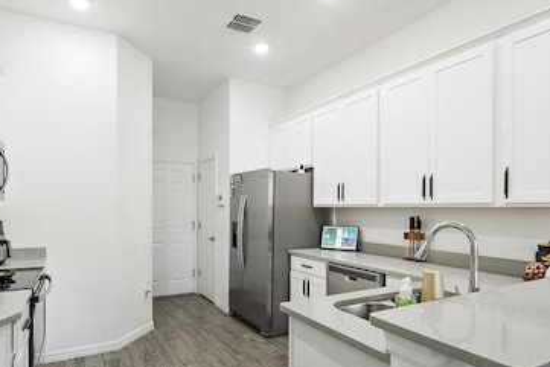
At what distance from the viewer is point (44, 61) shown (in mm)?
2822

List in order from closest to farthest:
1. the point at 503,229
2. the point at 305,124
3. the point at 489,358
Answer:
the point at 489,358 < the point at 503,229 < the point at 305,124

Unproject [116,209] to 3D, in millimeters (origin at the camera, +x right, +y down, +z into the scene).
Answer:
(-1509, 255, 3045)

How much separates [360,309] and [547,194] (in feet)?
4.34

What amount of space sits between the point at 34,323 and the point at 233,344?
194cm

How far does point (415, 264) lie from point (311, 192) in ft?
4.57

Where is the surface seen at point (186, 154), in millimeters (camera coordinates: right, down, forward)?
(-1407, -422, 5165)

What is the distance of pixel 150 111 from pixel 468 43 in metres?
2.90

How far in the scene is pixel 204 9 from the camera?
287 cm

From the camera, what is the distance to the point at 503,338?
2.87 feet

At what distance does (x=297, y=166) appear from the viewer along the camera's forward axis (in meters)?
4.08

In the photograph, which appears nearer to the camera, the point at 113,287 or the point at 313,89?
the point at 113,287

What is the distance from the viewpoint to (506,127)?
2277 millimetres

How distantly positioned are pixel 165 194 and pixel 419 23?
12.2 ft

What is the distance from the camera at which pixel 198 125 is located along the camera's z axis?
526 cm

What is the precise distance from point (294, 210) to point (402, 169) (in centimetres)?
123

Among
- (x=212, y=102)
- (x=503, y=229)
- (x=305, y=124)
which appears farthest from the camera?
(x=212, y=102)

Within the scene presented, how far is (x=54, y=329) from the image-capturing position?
8.79 feet

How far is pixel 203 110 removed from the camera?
5107 mm

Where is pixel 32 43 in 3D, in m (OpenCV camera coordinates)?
(-2.09, -1.18, 2.79)

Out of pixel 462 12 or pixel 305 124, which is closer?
pixel 462 12

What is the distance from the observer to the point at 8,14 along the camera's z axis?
2.70 m

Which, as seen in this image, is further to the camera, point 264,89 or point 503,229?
point 264,89
